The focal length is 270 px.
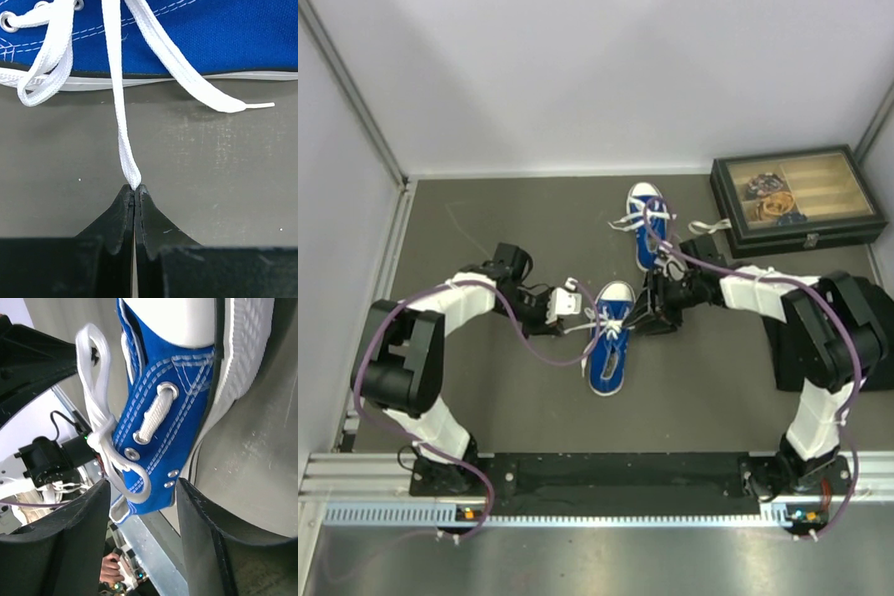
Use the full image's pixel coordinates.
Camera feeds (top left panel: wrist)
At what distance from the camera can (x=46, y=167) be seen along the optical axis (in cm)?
17.0

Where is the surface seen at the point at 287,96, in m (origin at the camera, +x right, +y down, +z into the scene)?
(0.083, -0.032, 0.170)

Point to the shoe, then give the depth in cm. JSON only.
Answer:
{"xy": [200, 30], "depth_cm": 13.4}

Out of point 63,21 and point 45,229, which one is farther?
point 45,229

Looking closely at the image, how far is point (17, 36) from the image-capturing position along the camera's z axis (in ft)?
0.433

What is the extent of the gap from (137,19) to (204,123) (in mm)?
75

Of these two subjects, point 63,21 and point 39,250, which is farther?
point 63,21

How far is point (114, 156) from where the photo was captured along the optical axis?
17.0 cm

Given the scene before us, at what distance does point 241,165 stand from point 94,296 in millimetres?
151

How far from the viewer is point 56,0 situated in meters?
0.106

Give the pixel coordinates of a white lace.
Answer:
[119, 114]

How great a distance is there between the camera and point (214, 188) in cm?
17.2

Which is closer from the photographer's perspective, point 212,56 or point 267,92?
point 212,56

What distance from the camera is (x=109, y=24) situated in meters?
0.116

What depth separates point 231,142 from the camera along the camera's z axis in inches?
6.73

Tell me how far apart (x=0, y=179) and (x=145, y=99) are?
0.350ft

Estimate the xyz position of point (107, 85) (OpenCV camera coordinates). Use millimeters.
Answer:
(-23, -34, 149)

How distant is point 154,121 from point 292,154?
0.286ft

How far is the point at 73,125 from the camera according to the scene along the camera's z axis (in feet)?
0.555
